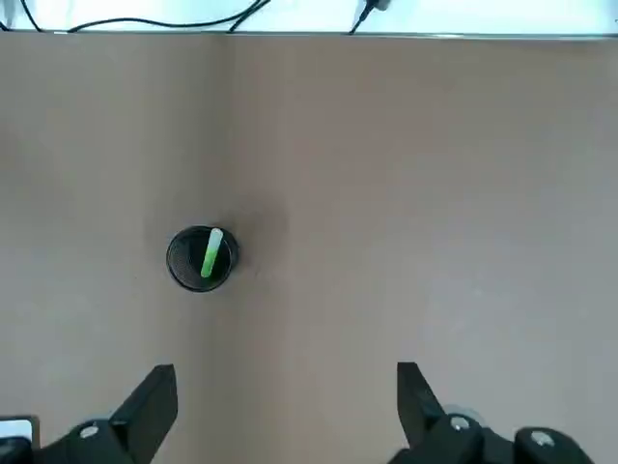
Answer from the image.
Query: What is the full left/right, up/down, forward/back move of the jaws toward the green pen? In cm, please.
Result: 11.9 centimeters to the left, 1.0 centimeters up, 34.6 centimeters forward.
